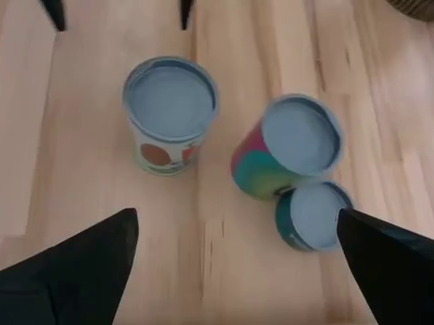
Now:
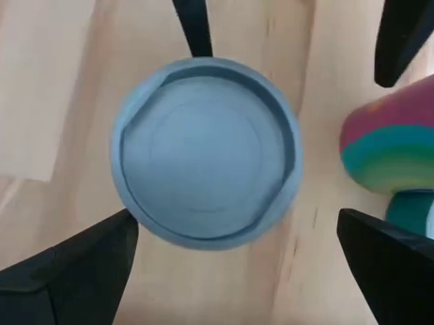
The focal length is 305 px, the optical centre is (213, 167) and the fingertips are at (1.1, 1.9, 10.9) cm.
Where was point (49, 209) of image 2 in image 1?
[26, 254]
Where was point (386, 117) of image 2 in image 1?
[245, 149]
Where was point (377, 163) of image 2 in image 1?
[251, 179]
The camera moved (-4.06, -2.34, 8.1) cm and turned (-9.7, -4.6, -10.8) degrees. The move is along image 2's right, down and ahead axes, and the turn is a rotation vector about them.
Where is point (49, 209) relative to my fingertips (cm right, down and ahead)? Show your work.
In image 1: (26, 254)
Lens distortion: small
Corrected for the turn = (26, 254) rotated by (9.7, 4.6, 10.8) degrees = (55, 166)
Disparity in y = 166 - 209 = -43 px
Pixels from centre = 166 - 167 = -1 px
Depth = (focal length · move down - pixels from centre · move ahead) / disparity = (305 · (-2.34) - (-1) · 8.1) / (-43) = (-713.7 - (-8.1)) / (-43) = -705.6 / (-43) = 16.4 cm
Right of the camera = (x - centre x) · depth / focal length = (49 - 213) · 16.4 / 305 = -8.8 cm
Down from the camera = (y - centre y) · depth / focal length = (209 - 167) · 16.4 / 305 = 2.3 cm
Offset = (right, down, depth) - fingertips = (-8.8, 2.3, 16.4) - (1.1, 1.9, 10.9) = (-9.9, 0.4, 5.5) cm
Between the fingers? no
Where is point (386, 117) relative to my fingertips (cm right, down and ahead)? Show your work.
In image 1: (245, 149)
Lens distortion: small
Corrected for the turn = (245, 149) rotated by (9.7, 4.6, 10.8) degrees = (279, 105)
Disparity in x = 279 - 386 = -107 px
Pixels from centre = 279 - 213 = 66 px
Depth = (focal length · move right - pixels from centre · move ahead) / disparity = (305 · (-4.06) - 66 · 8.1) / (-107) = (-1238.3 - 534.6) / (-107) = -1772.9 / (-107) = 16.6 cm
Right of the camera = (x - centre x) · depth / focal length = (386 - 213) · 16.6 / 305 = 9.4 cm
Down from the camera = (y - centre y) · depth / focal length = (117 - 167) · 16.6 / 305 = -2.7 cm
Offset = (right, down, depth) - fingertips = (9.4, -2.7, 16.6) - (1.1, 1.9, 10.9) = (8.3, -4.6, 5.7) cm
Between the fingers? no
